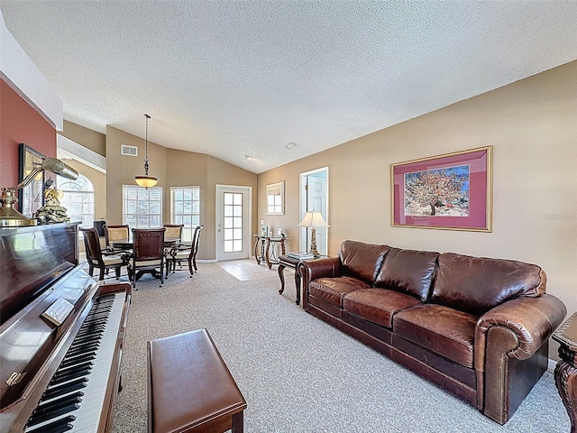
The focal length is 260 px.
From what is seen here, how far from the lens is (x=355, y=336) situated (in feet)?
8.84

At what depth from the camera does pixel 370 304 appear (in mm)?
2502

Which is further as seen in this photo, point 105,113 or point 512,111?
point 105,113

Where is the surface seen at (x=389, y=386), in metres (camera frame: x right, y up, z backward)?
(0.78, -1.31, -2.02)

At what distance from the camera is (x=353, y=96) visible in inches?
122

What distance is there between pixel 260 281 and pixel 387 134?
337 cm

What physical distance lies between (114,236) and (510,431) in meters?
6.36

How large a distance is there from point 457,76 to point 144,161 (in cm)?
672

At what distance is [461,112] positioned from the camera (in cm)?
285

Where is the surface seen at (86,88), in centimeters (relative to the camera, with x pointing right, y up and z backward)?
(-319, 201, -412)

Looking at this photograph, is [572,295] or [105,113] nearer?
[572,295]

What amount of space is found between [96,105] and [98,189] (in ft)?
14.1

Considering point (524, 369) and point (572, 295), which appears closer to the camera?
point (524, 369)

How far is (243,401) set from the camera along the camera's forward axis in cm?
117

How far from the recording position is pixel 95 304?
176 centimetres

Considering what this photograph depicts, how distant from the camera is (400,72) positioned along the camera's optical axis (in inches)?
101

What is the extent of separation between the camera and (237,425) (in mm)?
1165

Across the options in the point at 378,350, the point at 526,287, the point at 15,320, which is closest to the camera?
the point at 15,320

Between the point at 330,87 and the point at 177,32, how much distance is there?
1650 millimetres

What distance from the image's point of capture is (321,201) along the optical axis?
18.6 ft

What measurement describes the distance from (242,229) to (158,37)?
214 inches

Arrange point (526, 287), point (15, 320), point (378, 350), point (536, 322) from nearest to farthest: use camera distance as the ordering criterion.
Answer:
point (15, 320)
point (536, 322)
point (526, 287)
point (378, 350)

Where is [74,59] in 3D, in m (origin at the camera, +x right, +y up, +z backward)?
(-2.66, 1.96, -3.25)
